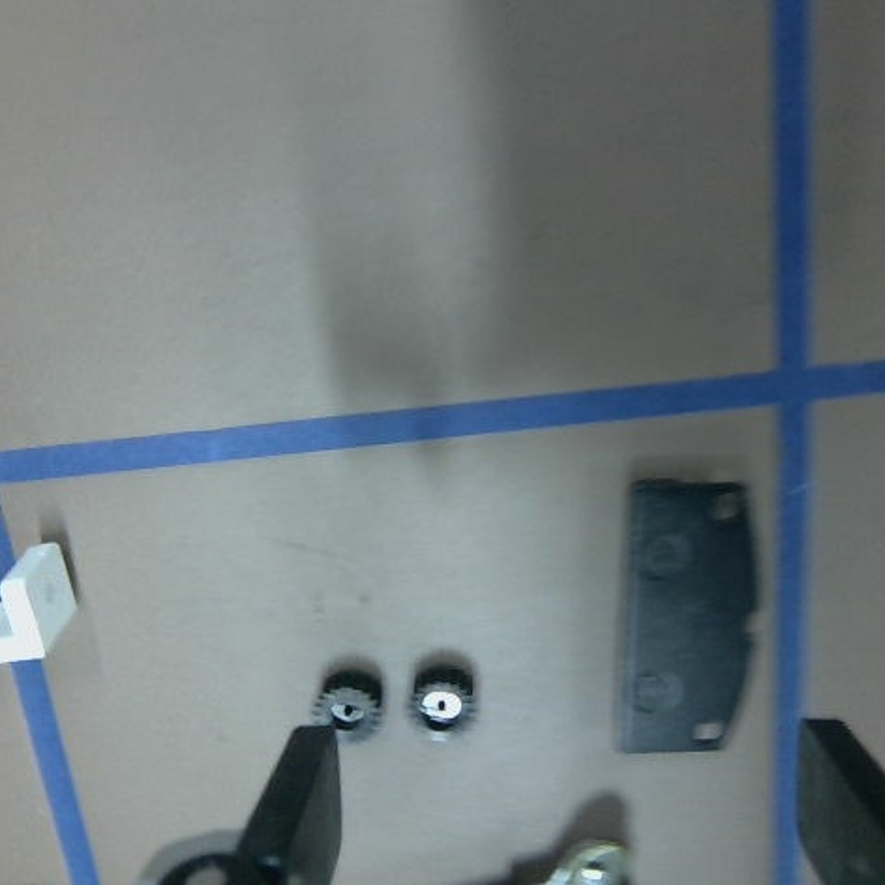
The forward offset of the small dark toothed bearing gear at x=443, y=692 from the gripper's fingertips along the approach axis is 0.107 meters.
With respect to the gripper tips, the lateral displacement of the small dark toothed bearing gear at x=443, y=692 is 0.030 meters left.
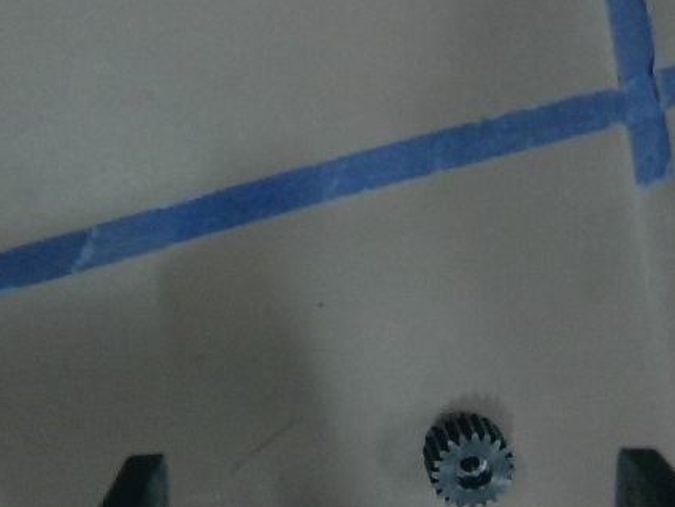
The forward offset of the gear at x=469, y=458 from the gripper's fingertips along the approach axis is 0.029 meters.
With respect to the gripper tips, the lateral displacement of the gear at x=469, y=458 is 0.023 meters right.
